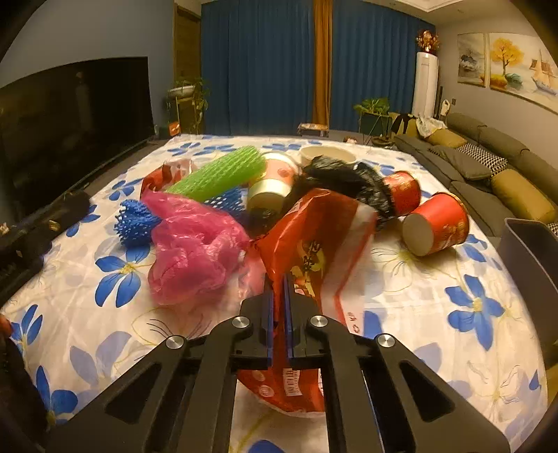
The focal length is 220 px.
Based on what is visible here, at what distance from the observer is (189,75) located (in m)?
2.242

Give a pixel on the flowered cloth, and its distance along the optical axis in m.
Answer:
[436, 279], 0.180 m

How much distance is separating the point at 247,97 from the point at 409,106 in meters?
2.514

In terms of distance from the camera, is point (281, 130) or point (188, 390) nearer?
point (188, 390)

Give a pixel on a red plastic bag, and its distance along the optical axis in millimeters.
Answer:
(314, 237), 142 millimeters

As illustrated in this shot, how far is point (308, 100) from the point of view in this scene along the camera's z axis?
108.12 inches

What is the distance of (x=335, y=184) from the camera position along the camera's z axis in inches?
6.62

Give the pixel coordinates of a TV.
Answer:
(70, 122)

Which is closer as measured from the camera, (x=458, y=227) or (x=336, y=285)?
(x=336, y=285)

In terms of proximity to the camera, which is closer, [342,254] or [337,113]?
[342,254]

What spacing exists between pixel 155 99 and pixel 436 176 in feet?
8.928

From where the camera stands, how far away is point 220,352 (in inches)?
2.42

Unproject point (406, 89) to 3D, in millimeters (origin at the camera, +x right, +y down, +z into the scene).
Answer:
(1960, -2108, 2337)

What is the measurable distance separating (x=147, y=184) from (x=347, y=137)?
4.389 feet

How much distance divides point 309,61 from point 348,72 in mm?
588

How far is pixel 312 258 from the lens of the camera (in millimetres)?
141

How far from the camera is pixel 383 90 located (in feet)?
8.023

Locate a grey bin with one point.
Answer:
(530, 254)

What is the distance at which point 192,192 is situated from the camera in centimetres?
20.0

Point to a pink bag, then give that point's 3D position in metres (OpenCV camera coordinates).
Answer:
(195, 244), at (-0.053, 0.010, 0.132)

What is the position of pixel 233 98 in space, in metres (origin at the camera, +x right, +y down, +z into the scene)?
(-0.678, -1.974, 2.807)

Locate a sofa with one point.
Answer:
(514, 143)

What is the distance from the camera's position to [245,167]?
22.0 cm
